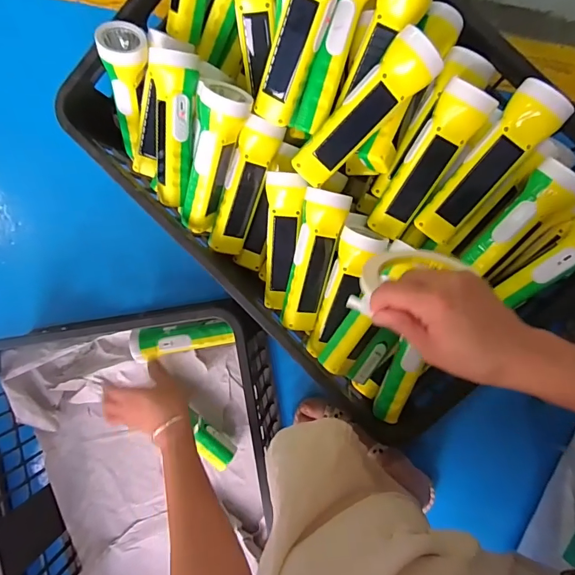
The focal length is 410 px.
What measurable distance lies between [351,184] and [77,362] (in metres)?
0.496

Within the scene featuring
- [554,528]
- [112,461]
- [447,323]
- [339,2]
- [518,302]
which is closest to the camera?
[447,323]

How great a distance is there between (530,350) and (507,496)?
0.433 m

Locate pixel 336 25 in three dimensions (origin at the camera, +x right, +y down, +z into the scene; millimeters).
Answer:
(48, -259, 409)

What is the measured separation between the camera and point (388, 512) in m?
0.295

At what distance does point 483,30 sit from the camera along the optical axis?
1.398 ft

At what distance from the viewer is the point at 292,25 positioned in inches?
15.68

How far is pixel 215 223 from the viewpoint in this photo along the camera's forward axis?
1.684 feet

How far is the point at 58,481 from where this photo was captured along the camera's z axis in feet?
2.187

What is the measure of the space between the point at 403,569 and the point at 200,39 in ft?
1.823

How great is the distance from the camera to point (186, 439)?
46.3 cm

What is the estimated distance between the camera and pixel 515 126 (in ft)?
1.254

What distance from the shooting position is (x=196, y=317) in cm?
49.0

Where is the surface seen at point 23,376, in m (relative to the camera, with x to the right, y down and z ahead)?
(-0.390, 0.132, 0.601)

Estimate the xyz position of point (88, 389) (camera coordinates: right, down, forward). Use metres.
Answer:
(-0.309, 0.159, 0.630)

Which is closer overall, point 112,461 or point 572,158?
point 572,158

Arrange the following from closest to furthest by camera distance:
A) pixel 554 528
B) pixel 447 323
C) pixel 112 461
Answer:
1. pixel 447 323
2. pixel 554 528
3. pixel 112 461

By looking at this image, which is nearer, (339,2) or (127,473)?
(339,2)

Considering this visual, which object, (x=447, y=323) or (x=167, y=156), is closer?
(x=447, y=323)

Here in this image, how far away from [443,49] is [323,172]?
0.181m

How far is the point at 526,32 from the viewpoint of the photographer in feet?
1.755

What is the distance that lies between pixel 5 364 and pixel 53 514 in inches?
10.43

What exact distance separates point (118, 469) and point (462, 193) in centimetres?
64.2
